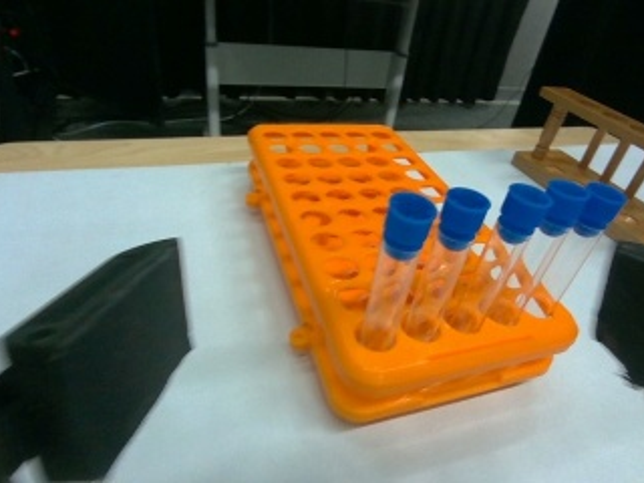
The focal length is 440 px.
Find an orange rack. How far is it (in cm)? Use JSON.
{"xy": [327, 168], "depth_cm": 30.7}
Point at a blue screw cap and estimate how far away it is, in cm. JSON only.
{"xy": [526, 206], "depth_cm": 15.8}
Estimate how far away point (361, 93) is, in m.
2.350
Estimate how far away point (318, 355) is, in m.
0.211
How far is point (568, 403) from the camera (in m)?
0.236
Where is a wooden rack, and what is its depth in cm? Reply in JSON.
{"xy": [642, 226], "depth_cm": 37.9}
